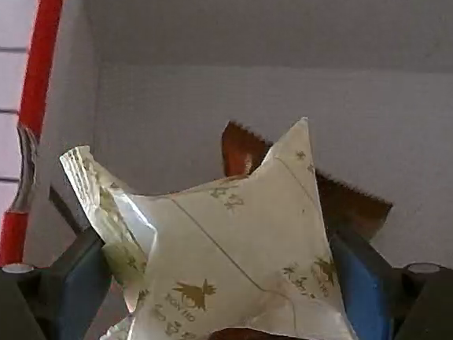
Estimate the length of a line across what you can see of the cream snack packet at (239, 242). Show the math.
True span ≈ 5.0 cm
Edges: (111, 270), (325, 225)
Apparent span = √((325 − 111)² + (270 − 225)²) = 219 px
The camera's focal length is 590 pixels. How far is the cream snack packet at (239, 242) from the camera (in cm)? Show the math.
Depth = focal length × true span ÷ apparent span = 590 × 5.0 ÷ 219 = 13.5 cm
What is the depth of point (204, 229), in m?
0.129
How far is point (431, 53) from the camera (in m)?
0.290
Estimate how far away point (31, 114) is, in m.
0.179
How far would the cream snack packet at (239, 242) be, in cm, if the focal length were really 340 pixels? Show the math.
Depth = focal length × true span ÷ apparent span = 340 × 5.0 ÷ 219 = 7.8 cm
